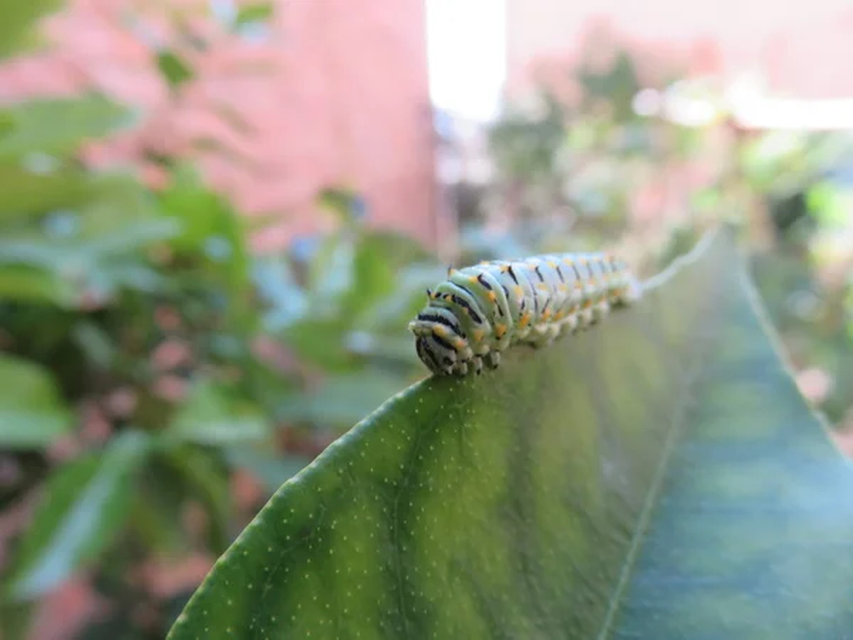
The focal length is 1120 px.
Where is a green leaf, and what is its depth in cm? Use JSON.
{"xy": [77, 515], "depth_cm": 37.6}
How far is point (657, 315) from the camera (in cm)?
24.4
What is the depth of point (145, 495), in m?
0.447
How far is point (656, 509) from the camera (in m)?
0.213
